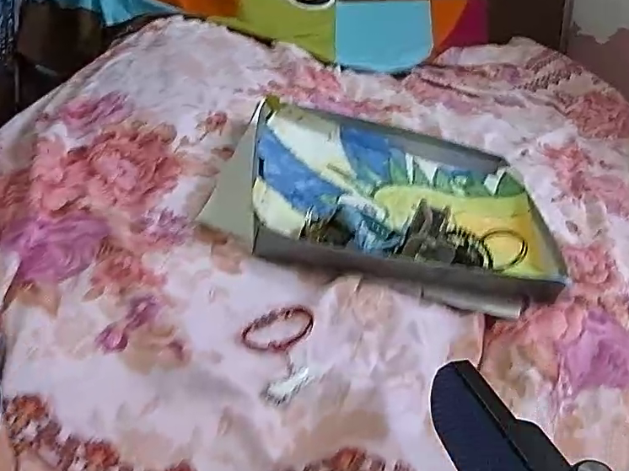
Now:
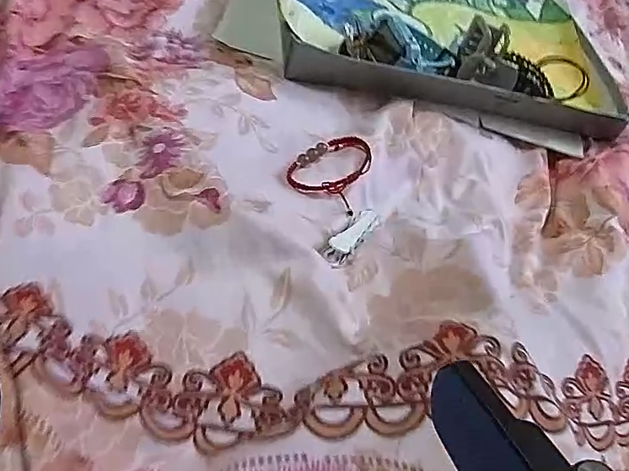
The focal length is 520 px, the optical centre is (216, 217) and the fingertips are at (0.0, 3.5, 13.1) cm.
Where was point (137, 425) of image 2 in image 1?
out of view
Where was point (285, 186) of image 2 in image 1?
[239, 344]
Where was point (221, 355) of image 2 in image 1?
[171, 462]
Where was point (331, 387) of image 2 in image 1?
out of view
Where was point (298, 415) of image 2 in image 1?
out of view
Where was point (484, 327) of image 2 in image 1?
[374, 450]
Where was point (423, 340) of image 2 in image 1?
[323, 459]
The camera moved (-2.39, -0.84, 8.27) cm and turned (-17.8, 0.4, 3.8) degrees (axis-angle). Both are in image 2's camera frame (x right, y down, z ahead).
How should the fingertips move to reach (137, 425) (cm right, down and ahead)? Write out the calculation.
In image 1: out of view, so can't triangulate
Depth ~ 19.6 cm
Right of the camera ~ -3.2 cm
Down from the camera ~ 8.3 cm
Offset = (right, down, depth) - fingertips = (-3.2, 8.3, 19.6) - (0.0, 3.5, 13.1) = (-3.2, 4.8, 6.5) cm
Would the fingertips close on that exact spot? no
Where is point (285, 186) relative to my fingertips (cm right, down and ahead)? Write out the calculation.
In image 1: (239, 344)
Lens distortion: small
Corrected for the turn = (239, 344) rotated by (17.8, -0.4, -3.8) degrees = (238, 178)
Shift in x = 238 - 285 = -47 px
Pixels from centre = 238 - 216 = 22 px
Depth = (focal length * move right - pixels from centre * move ahead) / shift = (520 * (-2.39) - 22 * 8.27) / (-47) = (-1242.8 - 181.94) / (-47) = -1424.74 / (-47) = 30.3 cm
Right of the camera = (x - centre x) * depth / focal length = (285 - 216) * 30.3 / 520 = 4.0 cm
Down from the camera = (y - centre y) * depth / focal length = (186 - 217) * 30.3 / 520 = -1.8 cm
Offset = (right, down, depth) - fingertips = (4.0, -1.8, 30.3) - (0.0, 3.5, 13.1) = (4.0, -5.3, 17.2) cm
Would the fingertips close on that exact spot? no
